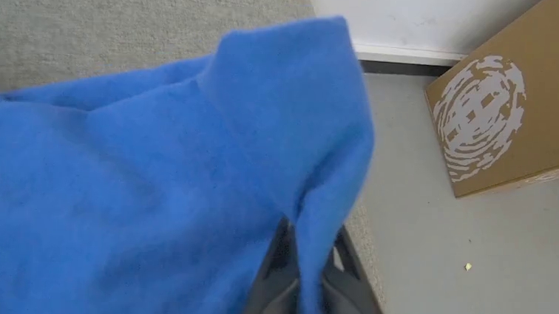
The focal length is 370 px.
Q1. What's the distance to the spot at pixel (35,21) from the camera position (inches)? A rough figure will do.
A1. 7 inches.

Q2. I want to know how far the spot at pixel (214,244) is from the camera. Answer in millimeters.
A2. 126 millimeters.

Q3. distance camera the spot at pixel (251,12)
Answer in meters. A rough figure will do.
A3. 0.24 meters.

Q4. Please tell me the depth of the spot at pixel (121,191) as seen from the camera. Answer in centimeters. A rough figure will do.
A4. 13 centimeters.

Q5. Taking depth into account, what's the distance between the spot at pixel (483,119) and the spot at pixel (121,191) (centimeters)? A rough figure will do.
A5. 69 centimeters.

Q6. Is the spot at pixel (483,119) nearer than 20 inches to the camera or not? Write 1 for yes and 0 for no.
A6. 0

